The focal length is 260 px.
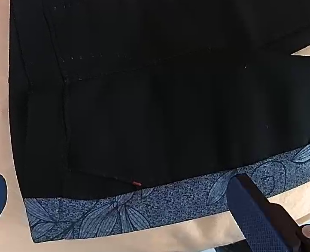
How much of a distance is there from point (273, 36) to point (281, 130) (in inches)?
4.95

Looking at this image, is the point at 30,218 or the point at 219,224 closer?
the point at 30,218

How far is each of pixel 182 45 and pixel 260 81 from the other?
0.357 feet

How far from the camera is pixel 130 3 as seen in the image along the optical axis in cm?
33.6

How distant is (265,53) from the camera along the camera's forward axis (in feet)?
0.931

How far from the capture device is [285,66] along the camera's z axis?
0.276 meters

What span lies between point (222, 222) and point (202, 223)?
1.13 inches

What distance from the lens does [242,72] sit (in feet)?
0.943

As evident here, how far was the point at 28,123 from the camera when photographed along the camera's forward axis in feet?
0.903

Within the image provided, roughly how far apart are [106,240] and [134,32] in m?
0.272

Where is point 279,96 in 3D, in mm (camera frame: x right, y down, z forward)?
(145, -30, 283)

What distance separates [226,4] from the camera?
32.9cm

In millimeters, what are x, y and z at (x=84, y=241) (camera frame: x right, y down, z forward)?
(-86, 151, 312)

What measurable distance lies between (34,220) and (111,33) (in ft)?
0.815

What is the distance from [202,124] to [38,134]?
0.611ft

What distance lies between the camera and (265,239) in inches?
3.34

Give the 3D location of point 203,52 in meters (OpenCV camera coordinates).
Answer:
(0.062, -0.090, 0.321)

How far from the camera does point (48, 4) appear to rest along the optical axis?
1.017ft

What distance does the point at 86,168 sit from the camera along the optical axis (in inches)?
11.36
